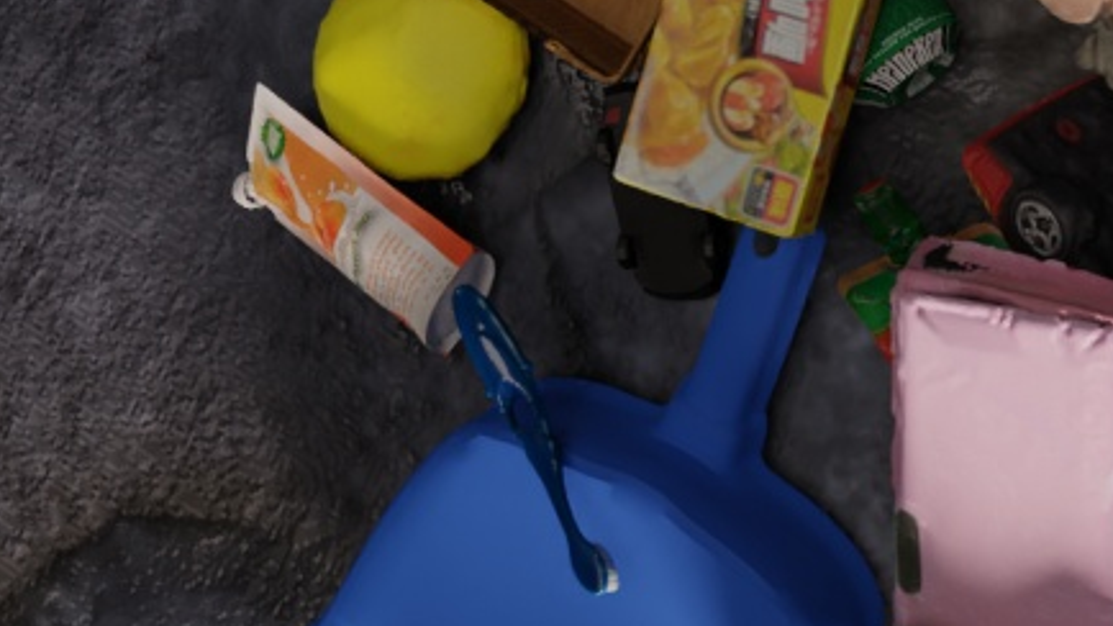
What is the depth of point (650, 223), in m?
0.90
